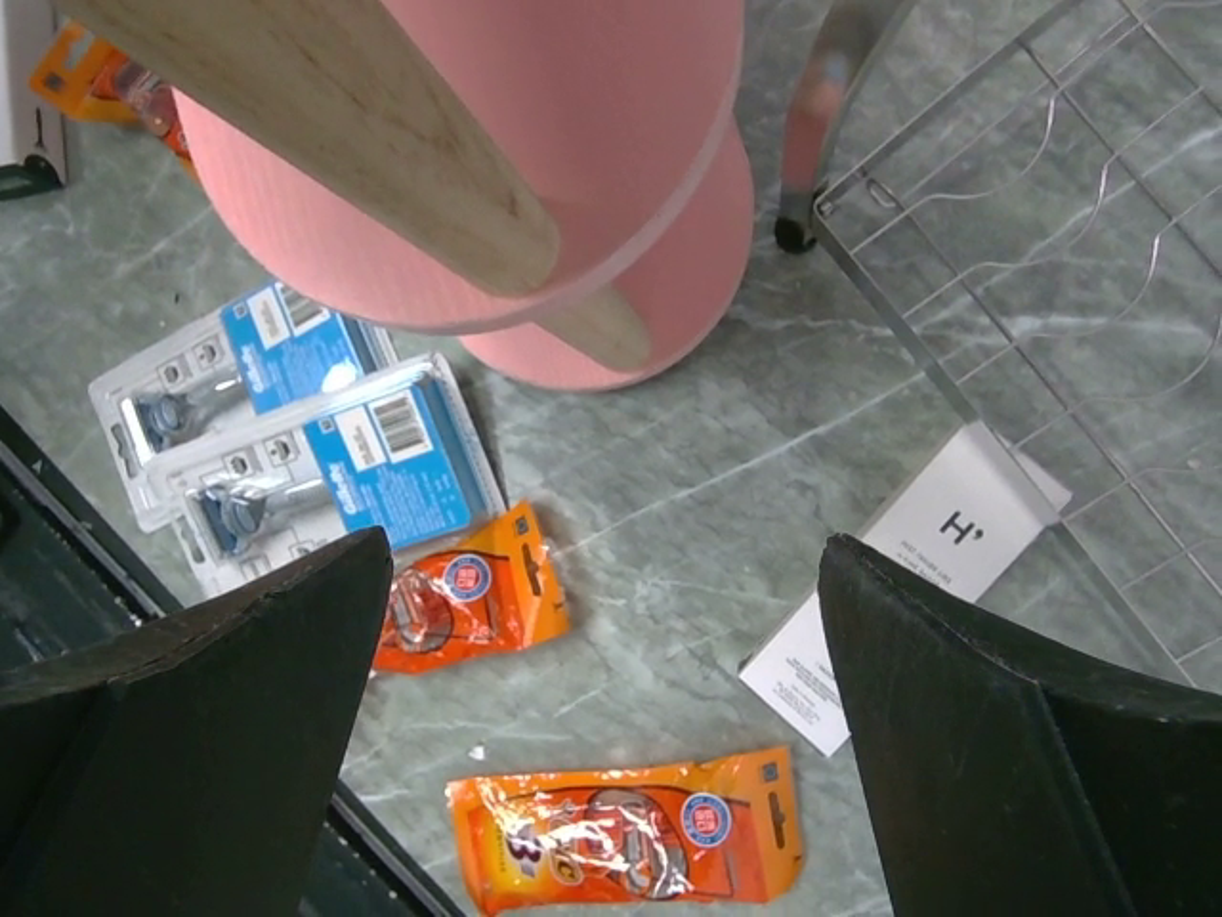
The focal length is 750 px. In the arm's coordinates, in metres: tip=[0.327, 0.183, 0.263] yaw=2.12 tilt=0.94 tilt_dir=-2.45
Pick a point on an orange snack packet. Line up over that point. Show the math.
Orange snack packet: pixel (676, 831)
Going straight down, the gripper lands at: (710, 511)
Offset right in the image ≈ -0.016 m
Offset up in the image ≈ -0.160 m
Image right, in the arm's axes = (cos(yaw), sin(yaw)) = (cos(2.12), sin(2.12)) = (-0.522, 0.853)
Image up, in the arm's axes = (-sin(yaw), cos(yaw)) = (-0.853, -0.522)
Move = offset right × image right + offset up × image up = -0.016 × (-0.522, 0.853) + (-0.160) × (-0.853, -0.522) = (0.145, 0.070) m
New position = tip + move = (0.327, 0.183) + (0.145, 0.070) = (0.472, 0.253) m
Length of the move = √(0.145² + 0.070²) = 0.161 m
Lined up already (within 0.02 m)? 0.161 ≥ 0.02, so no
